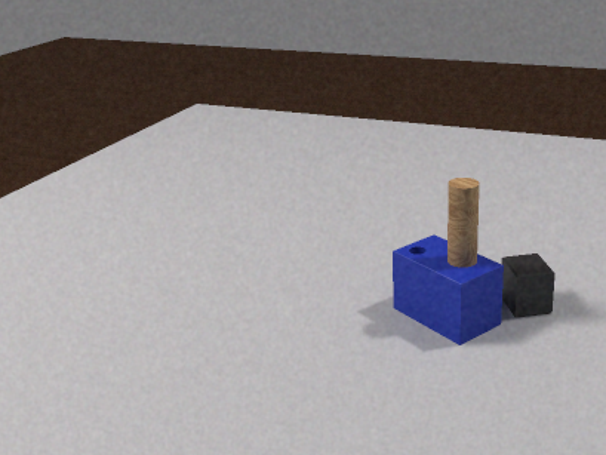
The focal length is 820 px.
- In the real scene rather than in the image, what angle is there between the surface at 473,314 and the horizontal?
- About 90 degrees.
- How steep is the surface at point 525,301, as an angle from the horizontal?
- About 90 degrees.
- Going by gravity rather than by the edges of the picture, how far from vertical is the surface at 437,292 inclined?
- About 0 degrees.
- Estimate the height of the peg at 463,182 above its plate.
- About 2.2 in.
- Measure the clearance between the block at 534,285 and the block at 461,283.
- About 0.5 in.
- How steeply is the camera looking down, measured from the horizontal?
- About 24 degrees.
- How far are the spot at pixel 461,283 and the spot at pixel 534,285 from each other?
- About 2.7 in.
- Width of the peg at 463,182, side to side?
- About 0.8 in.
